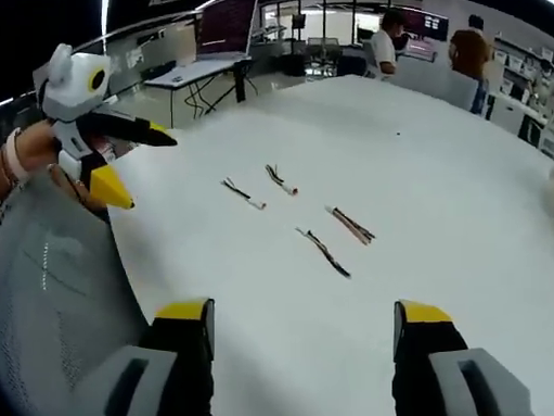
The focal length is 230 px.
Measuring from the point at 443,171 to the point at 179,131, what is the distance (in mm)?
647

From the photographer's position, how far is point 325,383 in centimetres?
15.2

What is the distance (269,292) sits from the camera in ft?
0.74

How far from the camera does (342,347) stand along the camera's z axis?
0.18 m

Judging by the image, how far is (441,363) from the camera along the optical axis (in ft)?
0.14

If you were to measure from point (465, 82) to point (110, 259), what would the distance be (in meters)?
1.30

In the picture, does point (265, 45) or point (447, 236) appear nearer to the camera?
point (447, 236)

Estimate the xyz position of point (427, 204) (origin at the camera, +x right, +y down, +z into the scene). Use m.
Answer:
(0.230, -0.004, 0.296)

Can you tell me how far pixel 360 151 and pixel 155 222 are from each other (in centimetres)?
38.6

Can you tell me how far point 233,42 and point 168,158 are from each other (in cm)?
43.7

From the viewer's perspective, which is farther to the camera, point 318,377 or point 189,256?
point 189,256

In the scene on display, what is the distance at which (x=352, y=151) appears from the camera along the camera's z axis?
1.370 ft

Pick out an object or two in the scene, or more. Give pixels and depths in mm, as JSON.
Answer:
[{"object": "monitor", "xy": [229, 23], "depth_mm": 560}]

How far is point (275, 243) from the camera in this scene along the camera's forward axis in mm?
273

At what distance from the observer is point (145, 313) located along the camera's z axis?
0.684 feet

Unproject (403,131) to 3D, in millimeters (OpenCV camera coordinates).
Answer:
(313, -190, 484)

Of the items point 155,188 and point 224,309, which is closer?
point 224,309

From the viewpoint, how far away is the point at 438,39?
1892 mm
